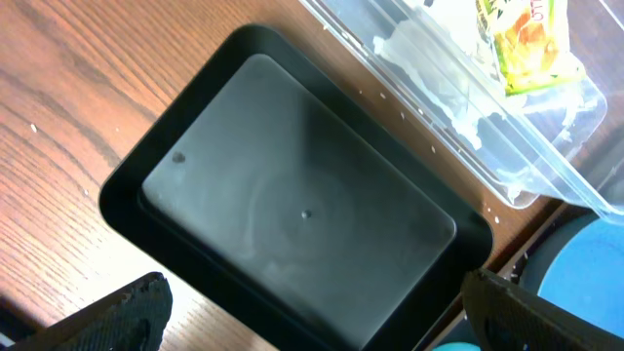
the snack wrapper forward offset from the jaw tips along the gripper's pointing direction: 19 cm
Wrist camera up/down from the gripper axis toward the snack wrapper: up
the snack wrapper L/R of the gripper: right
